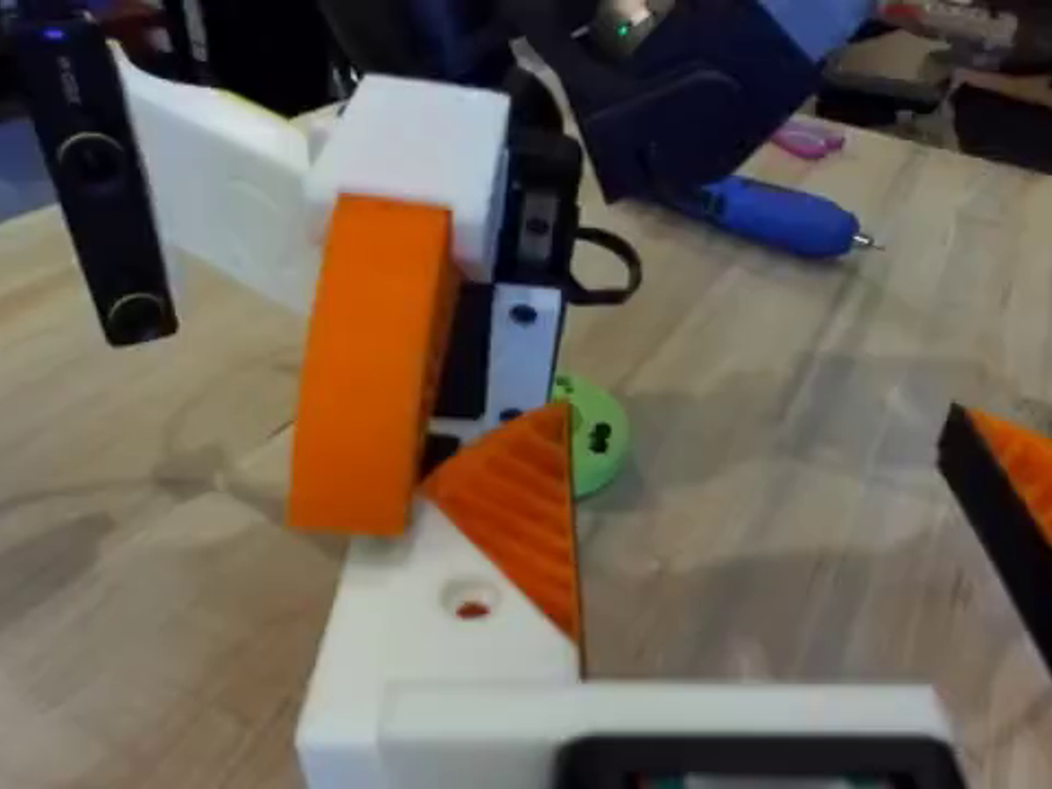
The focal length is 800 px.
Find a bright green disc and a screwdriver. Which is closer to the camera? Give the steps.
Bright green disc: at (601, 439), depth ≈ 40.8 cm
Screwdriver: at (770, 215), depth ≈ 62.5 cm
Comparison: 40.8 < 62.5
Closer: bright green disc
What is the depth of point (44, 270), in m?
0.519
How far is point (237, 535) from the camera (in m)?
0.362
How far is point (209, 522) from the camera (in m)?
0.367
